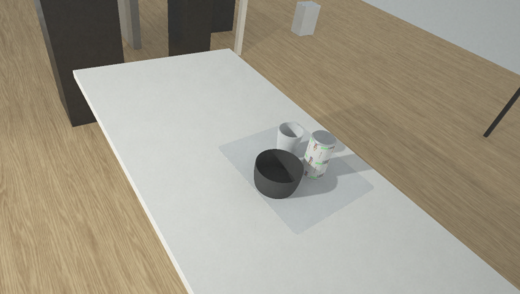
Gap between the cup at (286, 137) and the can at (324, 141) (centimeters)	3 centimetres
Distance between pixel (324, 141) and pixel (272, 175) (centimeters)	16 centimetres
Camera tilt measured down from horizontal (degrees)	40 deg
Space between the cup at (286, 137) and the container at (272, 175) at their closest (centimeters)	3 centimetres
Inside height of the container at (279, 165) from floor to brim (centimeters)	6 centimetres
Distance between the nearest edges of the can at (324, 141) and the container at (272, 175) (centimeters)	3 centimetres
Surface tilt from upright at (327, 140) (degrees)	90 deg
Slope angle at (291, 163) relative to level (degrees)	86 deg
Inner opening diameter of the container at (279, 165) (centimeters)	12 centimetres
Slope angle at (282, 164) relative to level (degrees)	80 deg
